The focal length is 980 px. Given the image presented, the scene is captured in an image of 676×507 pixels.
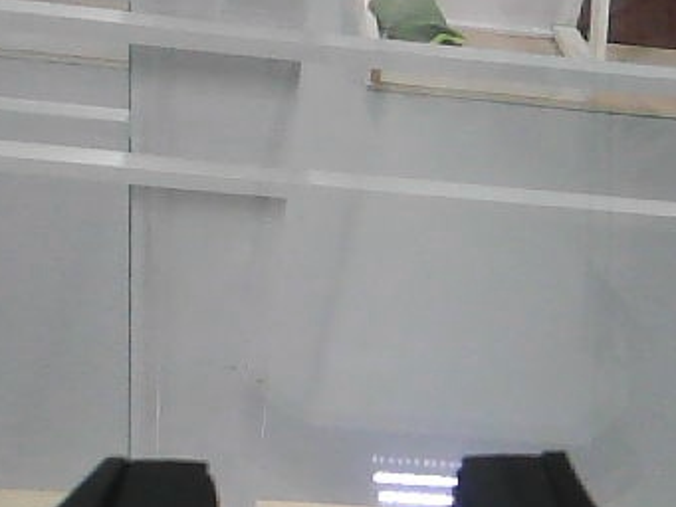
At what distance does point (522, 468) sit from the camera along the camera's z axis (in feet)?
0.363

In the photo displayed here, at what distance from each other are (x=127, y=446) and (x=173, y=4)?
261 millimetres

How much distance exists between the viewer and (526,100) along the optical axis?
16.61 inches

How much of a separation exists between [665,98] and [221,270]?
0.218 meters

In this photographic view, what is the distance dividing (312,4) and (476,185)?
0.373ft

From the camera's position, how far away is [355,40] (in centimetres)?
41.2

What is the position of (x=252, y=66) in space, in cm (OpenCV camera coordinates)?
(-3.6, -8.0, 41.9)

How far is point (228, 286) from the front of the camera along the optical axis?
48.3 cm

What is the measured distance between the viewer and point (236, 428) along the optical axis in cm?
53.6

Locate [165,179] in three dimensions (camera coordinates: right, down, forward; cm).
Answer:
(-7.9, -3.4, 44.7)

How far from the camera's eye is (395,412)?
53.2 centimetres

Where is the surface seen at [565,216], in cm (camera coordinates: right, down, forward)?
(10.7, -1.7, 46.0)

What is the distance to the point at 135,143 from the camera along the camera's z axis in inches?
17.31

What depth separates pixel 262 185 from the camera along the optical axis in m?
0.451

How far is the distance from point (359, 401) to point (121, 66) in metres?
0.219

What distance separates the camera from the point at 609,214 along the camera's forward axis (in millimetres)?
458

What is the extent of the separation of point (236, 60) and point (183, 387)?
0.195 meters

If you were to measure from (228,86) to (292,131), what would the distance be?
0.114ft
